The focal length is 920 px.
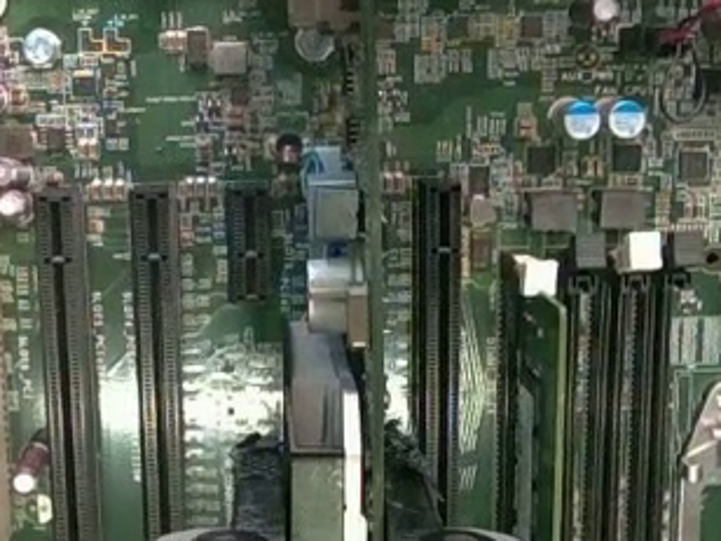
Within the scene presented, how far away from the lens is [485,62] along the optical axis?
0.651 ft

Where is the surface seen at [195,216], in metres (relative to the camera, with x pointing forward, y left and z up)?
(0.199, 0.036, 0.012)

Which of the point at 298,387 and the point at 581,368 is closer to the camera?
the point at 298,387

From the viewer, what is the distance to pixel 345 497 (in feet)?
0.447

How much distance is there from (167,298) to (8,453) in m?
0.050

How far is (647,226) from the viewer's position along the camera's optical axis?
0.689 ft

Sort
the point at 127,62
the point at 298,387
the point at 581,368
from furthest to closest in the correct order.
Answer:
the point at 581,368 → the point at 127,62 → the point at 298,387

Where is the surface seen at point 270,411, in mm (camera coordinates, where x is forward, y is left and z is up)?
(210, 21, -31)

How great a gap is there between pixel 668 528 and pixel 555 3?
0.123m

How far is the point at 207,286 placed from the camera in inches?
8.00

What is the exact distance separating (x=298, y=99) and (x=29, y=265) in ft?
0.227

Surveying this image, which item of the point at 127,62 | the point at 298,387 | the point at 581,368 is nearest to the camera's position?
the point at 298,387

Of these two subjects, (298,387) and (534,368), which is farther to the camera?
(534,368)

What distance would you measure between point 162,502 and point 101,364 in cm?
3.5

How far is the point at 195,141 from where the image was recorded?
0.642ft

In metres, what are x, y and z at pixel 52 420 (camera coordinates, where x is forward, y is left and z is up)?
(0.205, 0.069, -0.034)

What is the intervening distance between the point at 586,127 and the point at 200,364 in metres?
0.099

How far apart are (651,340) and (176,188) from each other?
11.1cm

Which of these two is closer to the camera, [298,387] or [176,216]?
[298,387]

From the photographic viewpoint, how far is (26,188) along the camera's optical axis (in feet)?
0.621

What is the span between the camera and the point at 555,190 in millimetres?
205

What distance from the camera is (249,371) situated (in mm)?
208

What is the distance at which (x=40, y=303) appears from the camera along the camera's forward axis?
199 mm
